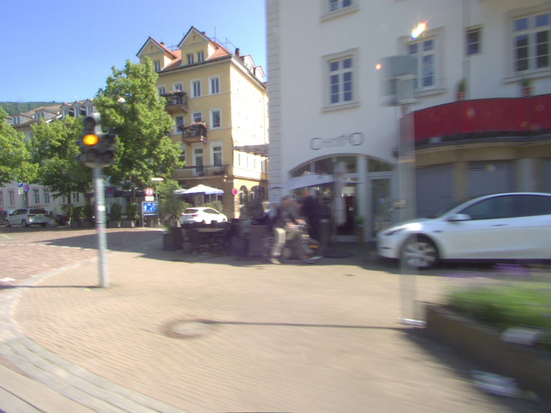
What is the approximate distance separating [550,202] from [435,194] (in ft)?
8.49

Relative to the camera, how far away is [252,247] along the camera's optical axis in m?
10.2

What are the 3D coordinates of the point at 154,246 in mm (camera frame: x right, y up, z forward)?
(-4734, -1515, 12901)

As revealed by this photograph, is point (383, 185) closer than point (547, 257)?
No

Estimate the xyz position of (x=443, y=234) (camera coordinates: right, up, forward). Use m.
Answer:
(3.62, -0.60, 7.53)

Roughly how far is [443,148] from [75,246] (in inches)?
517

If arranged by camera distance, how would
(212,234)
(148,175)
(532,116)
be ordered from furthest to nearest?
1. (148,175)
2. (212,234)
3. (532,116)

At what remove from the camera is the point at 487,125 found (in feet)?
29.2

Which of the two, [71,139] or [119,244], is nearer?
[119,244]

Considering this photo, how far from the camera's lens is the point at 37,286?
6.48 meters

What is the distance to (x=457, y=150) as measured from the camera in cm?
921

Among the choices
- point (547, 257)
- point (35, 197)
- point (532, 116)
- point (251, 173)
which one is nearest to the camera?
point (547, 257)

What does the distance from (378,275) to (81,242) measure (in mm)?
12835

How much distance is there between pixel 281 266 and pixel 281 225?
3.38 ft

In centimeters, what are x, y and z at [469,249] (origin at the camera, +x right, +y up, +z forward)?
(408, -87, 740)

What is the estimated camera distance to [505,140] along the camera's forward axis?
866 centimetres

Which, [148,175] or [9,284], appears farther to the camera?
[148,175]

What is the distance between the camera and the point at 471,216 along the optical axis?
764 centimetres

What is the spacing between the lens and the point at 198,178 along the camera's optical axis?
32.1m

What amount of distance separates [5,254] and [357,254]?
37.9 feet

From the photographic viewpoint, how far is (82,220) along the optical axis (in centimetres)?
2810

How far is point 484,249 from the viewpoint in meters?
7.31

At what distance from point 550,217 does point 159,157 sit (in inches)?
913
